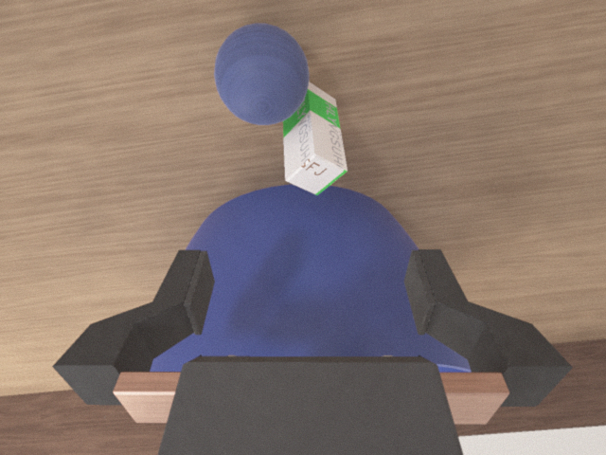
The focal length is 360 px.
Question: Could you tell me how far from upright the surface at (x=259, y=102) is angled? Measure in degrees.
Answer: 83 deg.

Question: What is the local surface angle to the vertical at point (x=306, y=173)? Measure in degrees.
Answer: 90 deg.

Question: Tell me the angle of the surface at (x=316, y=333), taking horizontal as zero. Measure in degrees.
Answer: 87 deg.

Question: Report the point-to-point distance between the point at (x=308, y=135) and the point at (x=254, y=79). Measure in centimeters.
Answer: 4 cm.

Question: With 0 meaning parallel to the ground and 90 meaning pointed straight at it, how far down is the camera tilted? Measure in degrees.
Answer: 33 deg.

